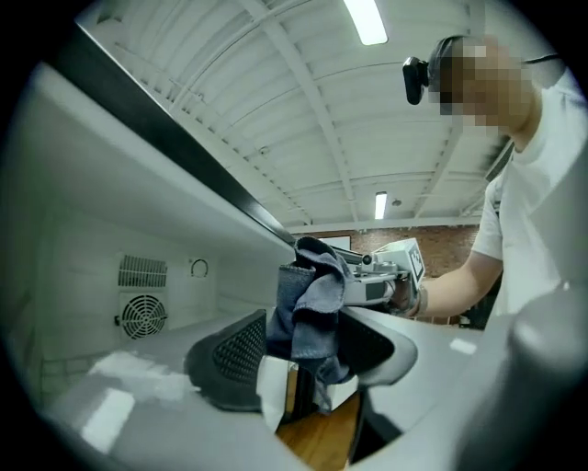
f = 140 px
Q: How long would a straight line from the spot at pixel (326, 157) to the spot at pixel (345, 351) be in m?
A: Roughly 2.44 m
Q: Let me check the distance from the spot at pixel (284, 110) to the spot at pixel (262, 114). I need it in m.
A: Roughly 0.29 m
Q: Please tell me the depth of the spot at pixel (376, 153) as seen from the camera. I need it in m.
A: Roughly 1.76 m
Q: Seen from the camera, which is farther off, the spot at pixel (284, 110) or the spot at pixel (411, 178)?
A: The spot at pixel (411, 178)
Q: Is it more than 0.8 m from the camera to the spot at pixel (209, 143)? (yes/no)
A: Yes
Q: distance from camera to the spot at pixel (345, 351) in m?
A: Roughly 0.07 m
